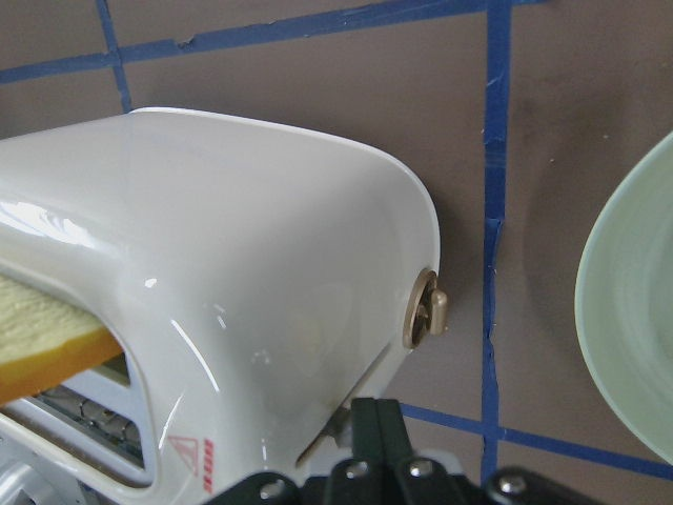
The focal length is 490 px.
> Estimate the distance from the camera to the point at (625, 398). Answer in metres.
Approximately 0.228m
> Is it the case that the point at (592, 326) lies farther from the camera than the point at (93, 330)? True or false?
True
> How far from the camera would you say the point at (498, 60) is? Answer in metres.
Approximately 0.219m
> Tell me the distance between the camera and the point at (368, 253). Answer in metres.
Approximately 0.191m
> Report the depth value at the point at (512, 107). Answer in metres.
Approximately 0.224m
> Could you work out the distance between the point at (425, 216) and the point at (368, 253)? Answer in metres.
Approximately 0.059m
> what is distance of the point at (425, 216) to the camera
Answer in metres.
Approximately 0.238m
